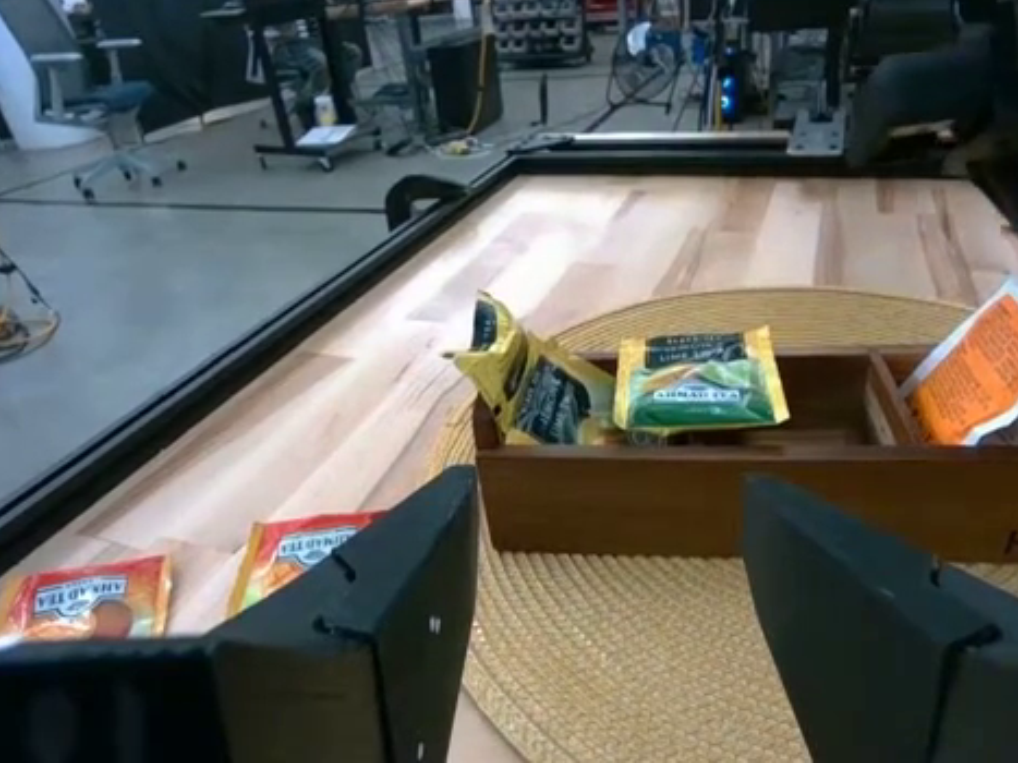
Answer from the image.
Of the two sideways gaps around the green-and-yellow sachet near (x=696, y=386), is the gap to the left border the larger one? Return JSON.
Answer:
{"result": "yes"}
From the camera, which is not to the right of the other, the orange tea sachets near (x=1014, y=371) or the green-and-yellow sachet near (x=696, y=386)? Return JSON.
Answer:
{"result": "the green-and-yellow sachet"}
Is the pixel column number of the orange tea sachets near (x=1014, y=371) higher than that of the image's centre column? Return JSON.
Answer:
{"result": "yes"}
